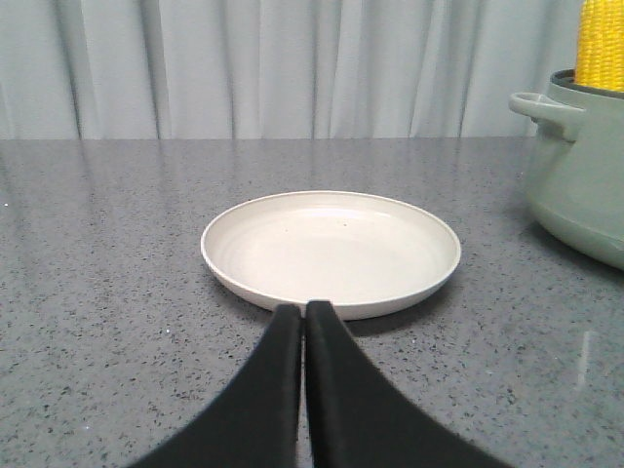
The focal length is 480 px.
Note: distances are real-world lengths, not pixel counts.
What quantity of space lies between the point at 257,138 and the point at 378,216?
39.4cm

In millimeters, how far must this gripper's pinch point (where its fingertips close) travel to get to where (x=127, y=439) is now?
157

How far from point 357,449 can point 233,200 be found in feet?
1.55

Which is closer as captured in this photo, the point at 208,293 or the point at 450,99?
the point at 208,293

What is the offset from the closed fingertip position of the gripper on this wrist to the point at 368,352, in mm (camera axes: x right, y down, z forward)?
(41, 51, 166)

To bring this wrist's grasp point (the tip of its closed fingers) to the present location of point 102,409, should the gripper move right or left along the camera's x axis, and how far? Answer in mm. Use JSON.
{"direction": "left", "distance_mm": 100}

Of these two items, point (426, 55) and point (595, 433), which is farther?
point (426, 55)

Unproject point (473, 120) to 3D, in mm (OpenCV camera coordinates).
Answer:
(283, -155, 784)

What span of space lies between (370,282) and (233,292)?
0.10 metres

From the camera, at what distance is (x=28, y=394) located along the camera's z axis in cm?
25.8

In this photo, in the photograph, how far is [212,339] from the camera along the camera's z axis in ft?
0.98

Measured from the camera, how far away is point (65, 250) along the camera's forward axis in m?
0.42

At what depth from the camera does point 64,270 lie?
383 mm

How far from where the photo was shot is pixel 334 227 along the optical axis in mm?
434

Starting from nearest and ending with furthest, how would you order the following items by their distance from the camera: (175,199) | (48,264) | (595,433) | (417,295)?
1. (595,433)
2. (417,295)
3. (48,264)
4. (175,199)

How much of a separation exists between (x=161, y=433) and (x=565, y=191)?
329 millimetres

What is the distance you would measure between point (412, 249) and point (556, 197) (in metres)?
0.12

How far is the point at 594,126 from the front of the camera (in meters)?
0.34

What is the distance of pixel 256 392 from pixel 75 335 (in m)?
0.27

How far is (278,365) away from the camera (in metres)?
0.09

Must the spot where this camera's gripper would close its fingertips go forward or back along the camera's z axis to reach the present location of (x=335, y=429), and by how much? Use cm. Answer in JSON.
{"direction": "back", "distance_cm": 5.4}

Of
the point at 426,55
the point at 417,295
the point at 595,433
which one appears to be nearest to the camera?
the point at 595,433

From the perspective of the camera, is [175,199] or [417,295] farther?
[175,199]

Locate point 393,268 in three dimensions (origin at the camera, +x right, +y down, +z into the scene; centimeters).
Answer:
(7.2, 4.1, 36.9)

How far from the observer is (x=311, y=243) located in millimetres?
408

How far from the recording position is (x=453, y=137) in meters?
0.78

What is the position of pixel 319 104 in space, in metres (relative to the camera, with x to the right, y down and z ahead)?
(0.033, -0.179, 0.777)
